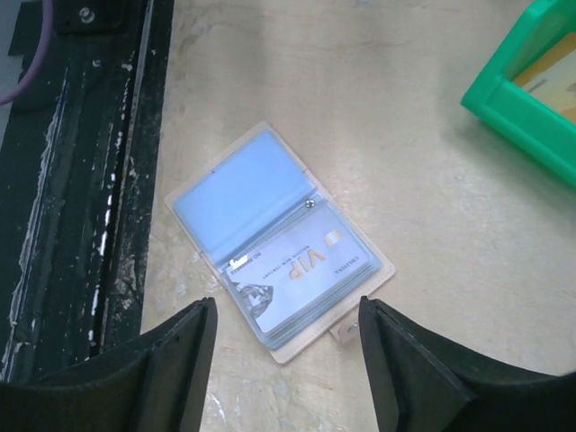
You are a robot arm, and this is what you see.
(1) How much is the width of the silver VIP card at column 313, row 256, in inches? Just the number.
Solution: 2.1
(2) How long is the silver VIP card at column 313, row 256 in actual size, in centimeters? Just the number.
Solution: 8.7
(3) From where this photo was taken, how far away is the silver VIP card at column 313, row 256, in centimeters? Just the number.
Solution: 27.1
